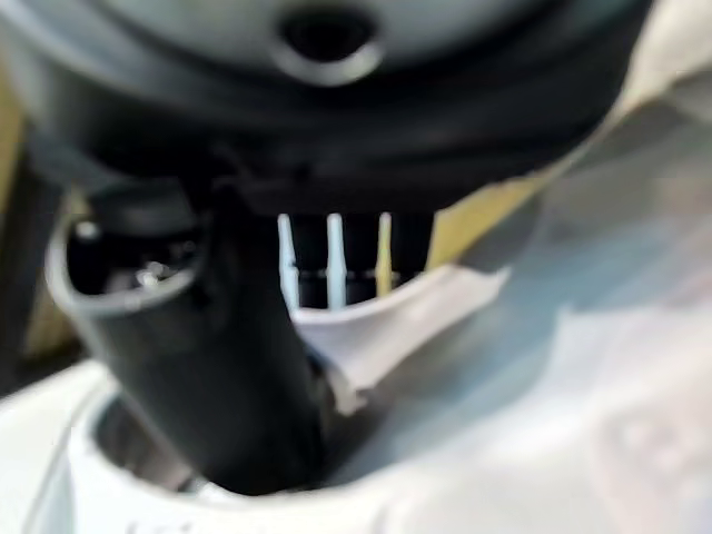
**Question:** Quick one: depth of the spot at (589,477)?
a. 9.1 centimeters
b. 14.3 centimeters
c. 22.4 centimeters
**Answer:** a.

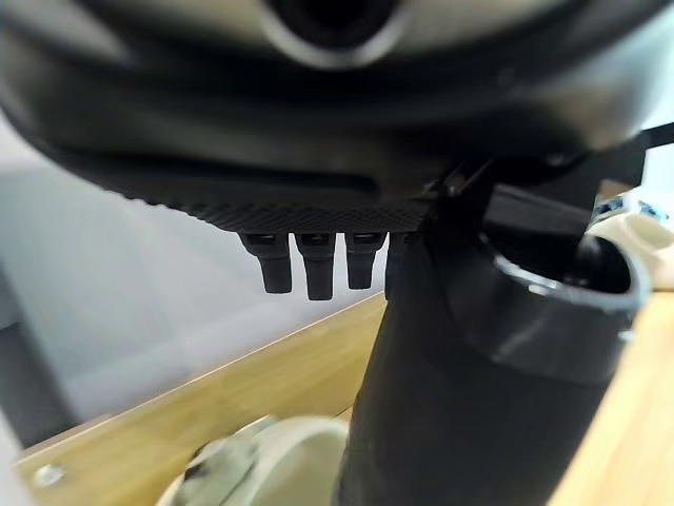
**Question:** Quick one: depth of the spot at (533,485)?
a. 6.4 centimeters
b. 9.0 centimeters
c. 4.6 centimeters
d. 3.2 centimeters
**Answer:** a.

